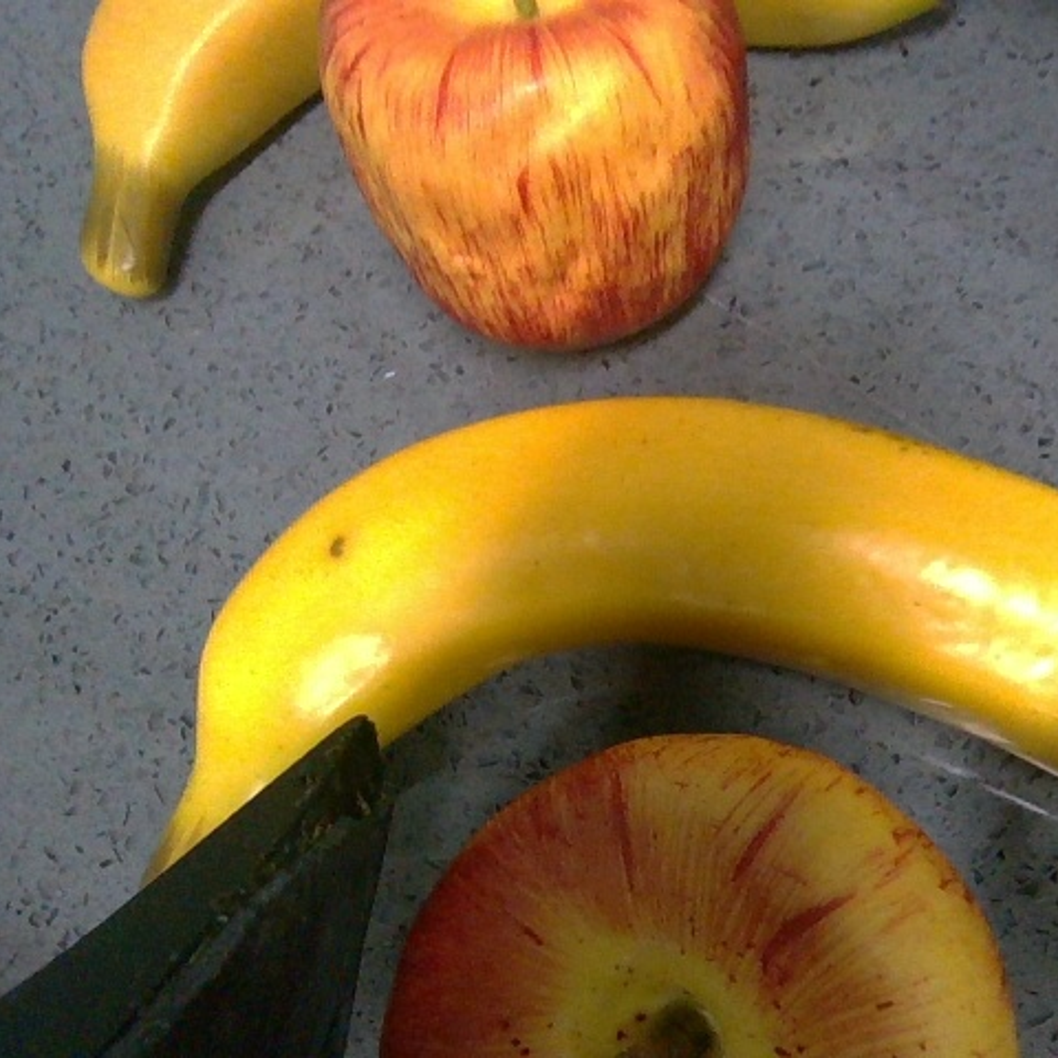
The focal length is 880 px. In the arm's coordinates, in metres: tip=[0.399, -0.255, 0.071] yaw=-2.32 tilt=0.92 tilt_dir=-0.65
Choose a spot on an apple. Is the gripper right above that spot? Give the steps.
Apple: pixel (688, 893)
Where the gripper would land: (729, 726)
Offset right in the picture ≈ -0.003 m
Offset up in the picture ≈ -0.018 m
Picture right, in the arm's axes = (cos(yaw), sin(yaw)) = (cos(-2.32), sin(-2.32)) = (-0.681, -0.732)
Picture up, in the arm's axes = (-sin(yaw), cos(yaw)) = (0.732, -0.681)
Move = offset right × picture right + offset up × picture up = -0.003 × (-0.681, -0.732) + (-0.018) × (0.732, -0.681) = (-0.011, 0.014) m
Target = tip + move = (0.399, -0.255) + (-0.011, 0.014) = (0.388, -0.241) m
Distance to move = √((-0.011)² + 0.014²) = 0.018 m
Lined up (within 0.02 m)? 0.018 < 0.02, so yes
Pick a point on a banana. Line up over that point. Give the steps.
Banana: pixel (876, 560)
Where the gripper would land: (729, 726)
Offset right in the picture ≈ 0.021 m
Offset up in the picture ≈ 0.025 m
Picture right, in the arm's axes = (cos(yaw), sin(yaw)) = (cos(-2.32), sin(-2.32)) = (-0.681, -0.732)
Picture up, in the arm's axes = (-sin(yaw), cos(yaw)) = (0.732, -0.681)
Move = offset right × picture right + offset up × picture up = 0.021 × (-0.681, -0.732) + 0.025 × (0.732, -0.681) = (0.004, -0.032) m
Target = tip + move = (0.399, -0.255) + (0.004, -0.032) = (0.403, -0.287) m
Distance to move = √(0.004² + (-0.032)²) = 0.032 m
Already lined up (within 0.02 m)? 0.032 ≥ 0.02, so no
